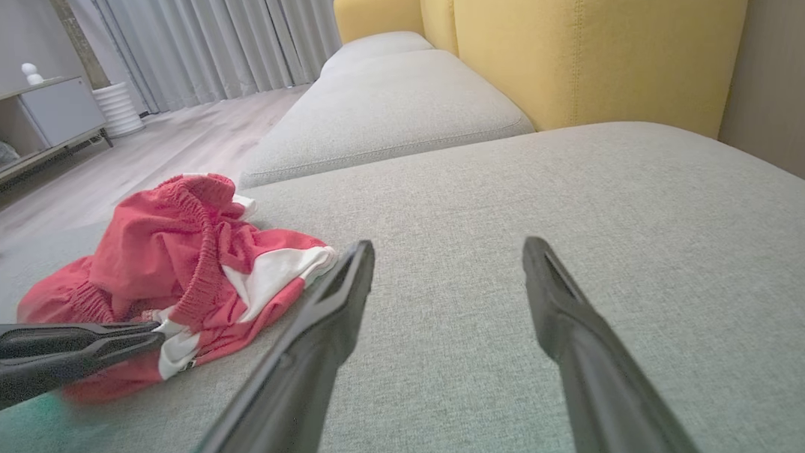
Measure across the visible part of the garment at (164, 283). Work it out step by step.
Physical size ≈ 11.0 cm
Opposite edges: (108, 225), (231, 353)
Size in pixels = √((231 - 108)² + (353 - 225)²) = 178 px
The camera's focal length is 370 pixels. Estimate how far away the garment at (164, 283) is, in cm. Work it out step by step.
Distance = focal length · physical size / size in pixels = 370 · 11.0 / 178 = 22.9 cm
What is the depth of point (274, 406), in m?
0.06
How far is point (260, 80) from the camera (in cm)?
338.0
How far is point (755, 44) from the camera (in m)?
0.57
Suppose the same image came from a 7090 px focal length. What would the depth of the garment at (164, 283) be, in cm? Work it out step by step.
Distance = focal length · physical size / size in pixels = 7090 · 11.0 / 178 = 438.1 cm
